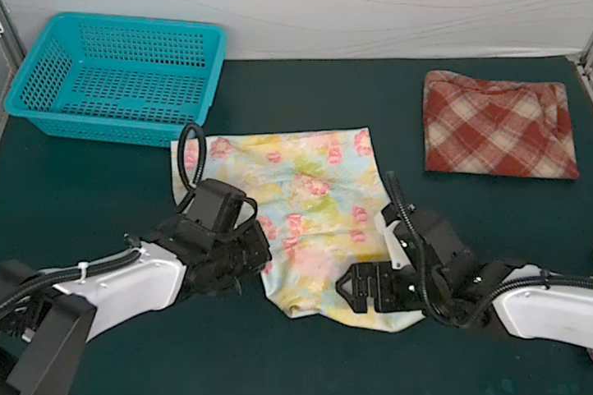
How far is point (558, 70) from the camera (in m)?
1.255
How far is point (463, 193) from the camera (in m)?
1.050
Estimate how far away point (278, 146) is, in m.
1.084
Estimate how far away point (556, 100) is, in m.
1.156
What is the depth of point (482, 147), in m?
1.064
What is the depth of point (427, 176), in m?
1.056
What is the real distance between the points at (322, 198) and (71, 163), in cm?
48.3
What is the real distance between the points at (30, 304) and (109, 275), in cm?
7.1
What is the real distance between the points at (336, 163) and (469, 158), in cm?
23.1
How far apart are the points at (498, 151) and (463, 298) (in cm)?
45.7
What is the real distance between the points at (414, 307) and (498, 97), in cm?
51.5
